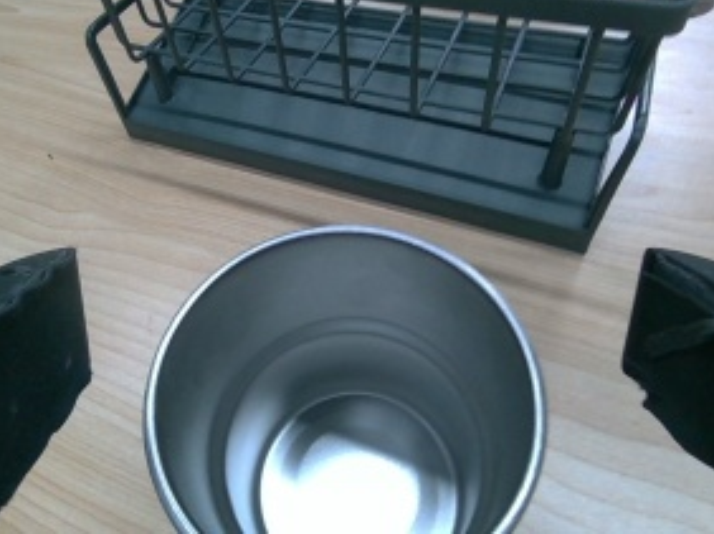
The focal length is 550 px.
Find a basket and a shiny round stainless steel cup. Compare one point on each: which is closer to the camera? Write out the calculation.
Basket: pixel (436, 92), depth ≈ 25.0 cm
Shiny round stainless steel cup: pixel (343, 396), depth ≈ 17.1 cm
Depths: 17.1 < 25.0
Closer to the camera: shiny round stainless steel cup
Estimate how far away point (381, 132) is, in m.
0.25
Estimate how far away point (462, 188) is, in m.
0.23
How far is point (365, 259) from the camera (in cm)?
13.6
